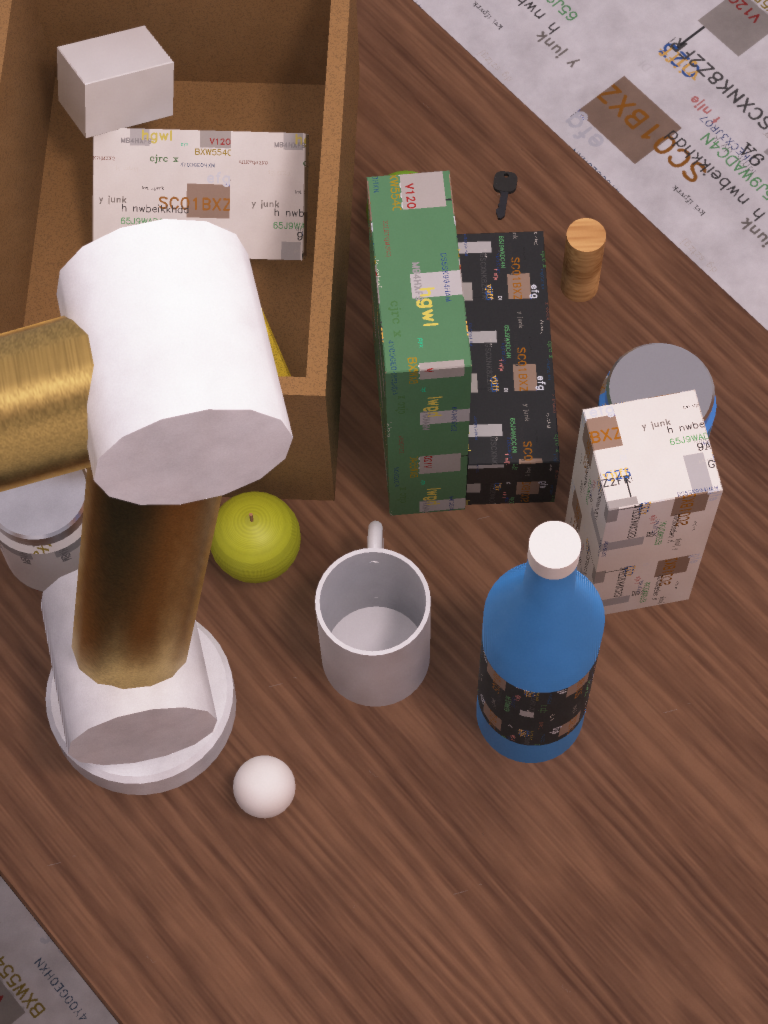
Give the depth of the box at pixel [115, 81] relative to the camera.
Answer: Estimated at 1.56 m.
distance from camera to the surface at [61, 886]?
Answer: Around 1.45 m.
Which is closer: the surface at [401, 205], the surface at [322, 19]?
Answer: The surface at [401, 205] sits closer.
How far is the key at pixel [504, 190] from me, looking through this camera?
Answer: Maybe 1.66 m.
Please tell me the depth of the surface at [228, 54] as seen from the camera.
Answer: It's 1.68 m away.
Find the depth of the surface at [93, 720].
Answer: Estimated at 1.35 m.
